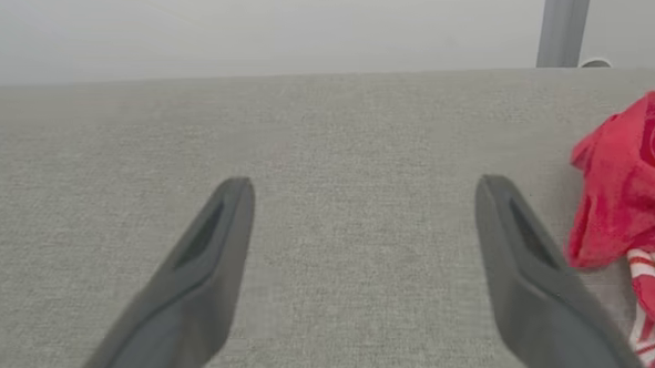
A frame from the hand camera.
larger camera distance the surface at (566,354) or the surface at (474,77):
The surface at (474,77).
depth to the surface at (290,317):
25 cm.
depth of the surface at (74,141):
37 cm.
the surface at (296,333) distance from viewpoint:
24 cm.
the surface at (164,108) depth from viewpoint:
40 cm.
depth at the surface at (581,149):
28 cm.
